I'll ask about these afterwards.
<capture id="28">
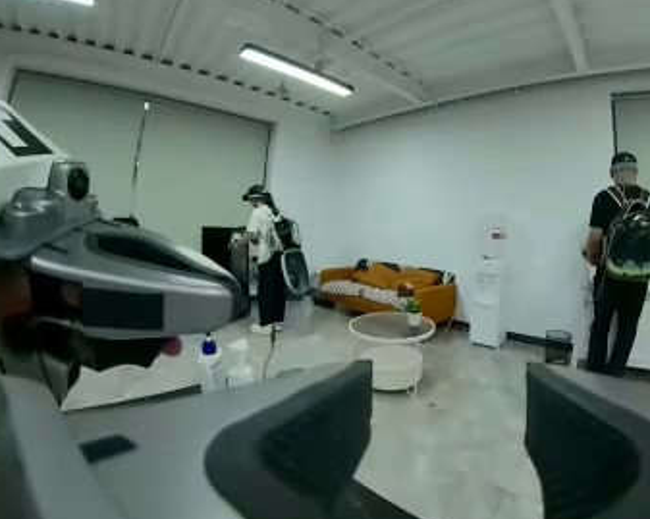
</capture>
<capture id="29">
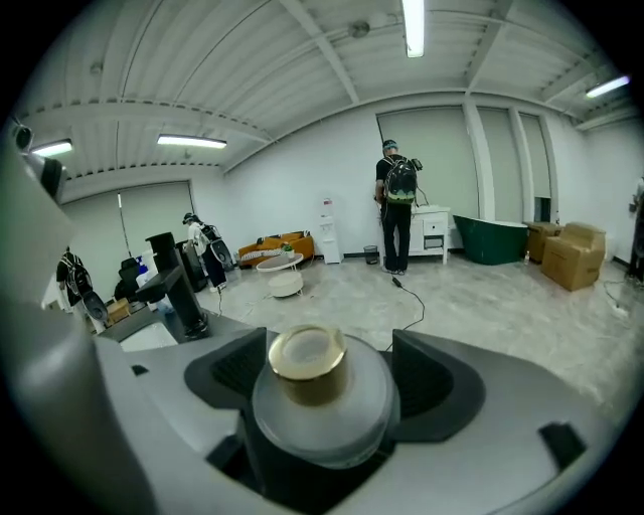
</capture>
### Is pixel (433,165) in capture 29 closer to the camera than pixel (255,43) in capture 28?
yes

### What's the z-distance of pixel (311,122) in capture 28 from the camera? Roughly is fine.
4.9 meters

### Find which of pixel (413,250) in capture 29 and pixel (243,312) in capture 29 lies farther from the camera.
pixel (413,250) in capture 29

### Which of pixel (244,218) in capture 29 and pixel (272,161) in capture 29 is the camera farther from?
pixel (244,218) in capture 29

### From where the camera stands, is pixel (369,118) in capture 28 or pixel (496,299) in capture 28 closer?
pixel (496,299) in capture 28

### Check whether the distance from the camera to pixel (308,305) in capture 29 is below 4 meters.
yes

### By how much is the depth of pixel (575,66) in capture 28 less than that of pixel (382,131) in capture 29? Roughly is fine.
0.6 meters

